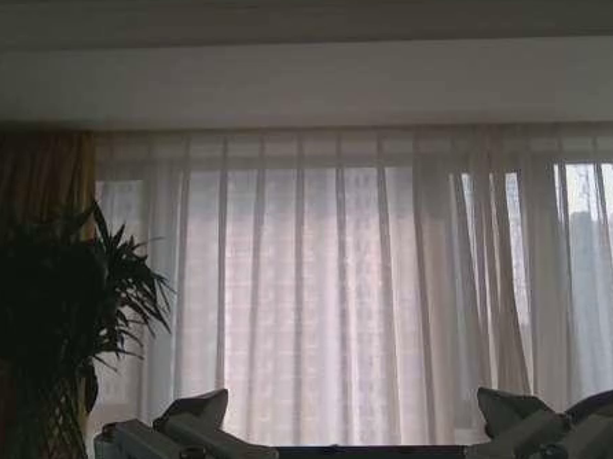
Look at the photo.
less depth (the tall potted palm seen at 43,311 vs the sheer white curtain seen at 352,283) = The tall potted palm
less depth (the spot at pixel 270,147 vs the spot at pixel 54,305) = The spot at pixel 54,305
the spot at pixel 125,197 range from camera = 2.72 meters
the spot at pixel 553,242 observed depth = 2.55 meters
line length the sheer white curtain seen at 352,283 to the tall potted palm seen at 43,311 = 1.31 meters
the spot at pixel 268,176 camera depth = 2.69 meters
